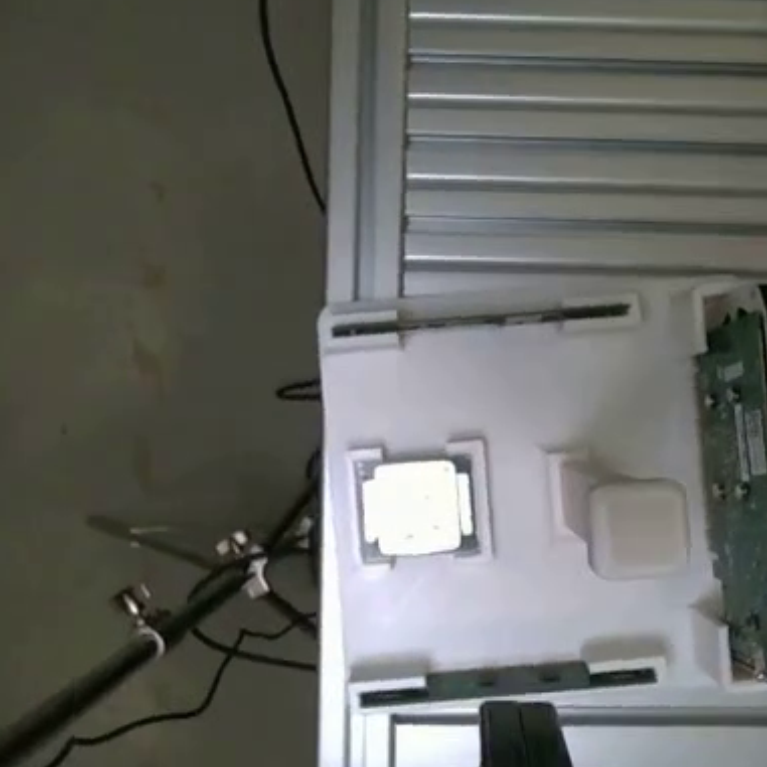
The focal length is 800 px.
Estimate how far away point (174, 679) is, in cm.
124.7
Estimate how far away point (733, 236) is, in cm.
39.0
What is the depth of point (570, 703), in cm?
38.7
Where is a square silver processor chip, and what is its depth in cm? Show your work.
Pixel: (413, 500)
Endpoints: (358, 513), (475, 504)
Apparent span = sqrt((475 - 358)**2 + (513 - 504)**2) = 117 px
Physical span ~ 5.4 cm
Distance = focal length * physical span / apparent span = 800 * 5.4 / 117 = 36.9 cm
